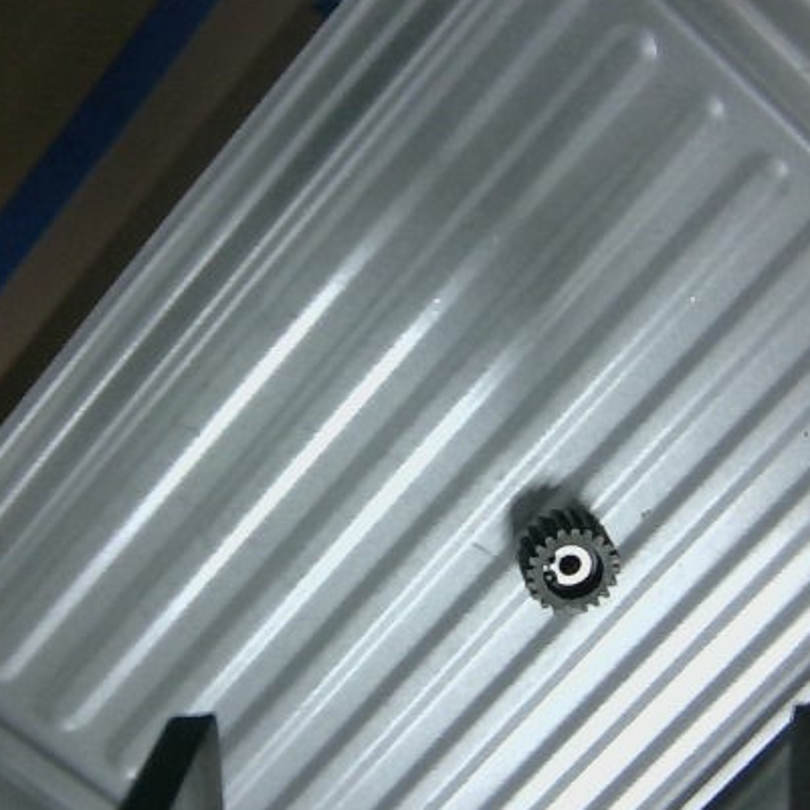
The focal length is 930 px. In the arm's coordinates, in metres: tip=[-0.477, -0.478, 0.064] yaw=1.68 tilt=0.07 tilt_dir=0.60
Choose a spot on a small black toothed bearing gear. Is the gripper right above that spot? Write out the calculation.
Small black toothed bearing gear: at (568, 550)
Going straight down, the gripper lands at: (474, 604)
Error right in the picture: about 0.020 m
Error up in the picture: about 0.016 m
Picture right, in the arm's axes = (cos(yaw), sin(yaw)) = (cos(1.68), sin(1.68)) = (-0.109, 0.994)
Picture up, in the arm's axes = (-sin(yaw), cos(yaw)) = (-0.994, -0.109)
Move = error right * picture right + error up * picture up = 0.020 * (-0.109, 0.994) + 0.016 * (-0.994, -0.109) = (-0.018, 0.018) m
New position = tip + move = (-0.477, -0.478) + (-0.018, 0.018) = (-0.495, -0.460) m
Length of the move = sqrt((-0.018)^2 + 0.018^2) = 0.025 m
Lined up (within 0.02 m)? 0.025 >= 0.02, so no
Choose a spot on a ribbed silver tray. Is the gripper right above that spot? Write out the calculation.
Ribbed silver tray: at (594, 217)
Going straight down, the gripper lands at: (474, 604)
Error right in the picture: about 0.027 m
Error up in the picture: about 0.089 m
Picture right, in the arm's axes = (cos(yaw), sin(yaw)) = (cos(1.68), sin(1.68)) = (-0.109, 0.994)
Picture up, in the arm's axes = (-sin(yaw), cos(yaw)) = (-0.994, -0.109)
Move = error right * picture right + error up * picture up = 0.027 * (-0.109, 0.994) + 0.089 * (-0.994, -0.109) = (-0.091, 0.017) m
New position = tip + move = (-0.477, -0.478) + (-0.091, 0.017) = (-0.568, -0.461) m
Length of the move = sqrt((-0.091)^2 + 0.017^2) = 0.093 m
Lined up (within 0.02 m)? 0.093 >= 0.02, so no
